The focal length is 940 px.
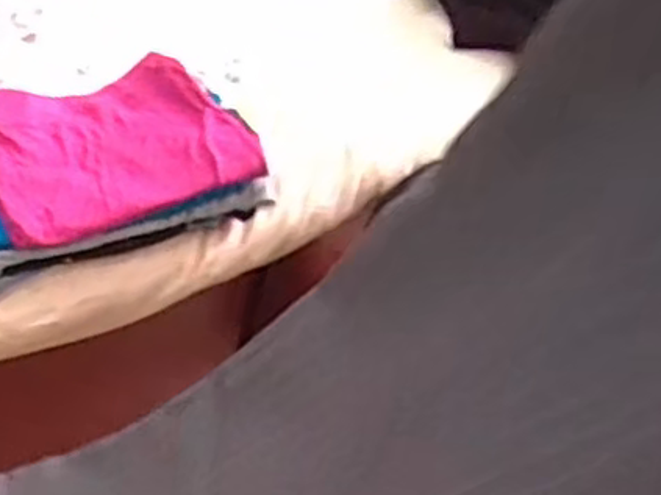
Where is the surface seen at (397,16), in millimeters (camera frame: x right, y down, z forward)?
(51, -212, 951)

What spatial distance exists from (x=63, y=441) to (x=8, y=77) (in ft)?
1.183

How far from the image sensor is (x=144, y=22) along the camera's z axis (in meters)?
0.862

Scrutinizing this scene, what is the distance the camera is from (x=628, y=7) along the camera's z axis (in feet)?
0.949

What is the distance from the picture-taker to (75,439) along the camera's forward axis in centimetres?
90.5

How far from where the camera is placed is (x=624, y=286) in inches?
10.39

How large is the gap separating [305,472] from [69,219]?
13.58 inches

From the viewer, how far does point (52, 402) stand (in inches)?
34.86

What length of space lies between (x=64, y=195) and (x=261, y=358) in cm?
28.4

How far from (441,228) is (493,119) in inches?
1.43

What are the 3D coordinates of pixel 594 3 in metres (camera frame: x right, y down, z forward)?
(0.067, -0.065, 0.295)

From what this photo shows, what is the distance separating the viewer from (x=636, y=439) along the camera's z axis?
8.91 inches

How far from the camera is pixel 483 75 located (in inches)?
33.86

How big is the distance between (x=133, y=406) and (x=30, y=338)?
31.3 centimetres

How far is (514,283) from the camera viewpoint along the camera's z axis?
0.950ft

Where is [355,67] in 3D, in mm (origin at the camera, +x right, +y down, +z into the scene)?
(13, -154, 874)

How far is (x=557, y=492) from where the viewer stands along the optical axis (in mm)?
232
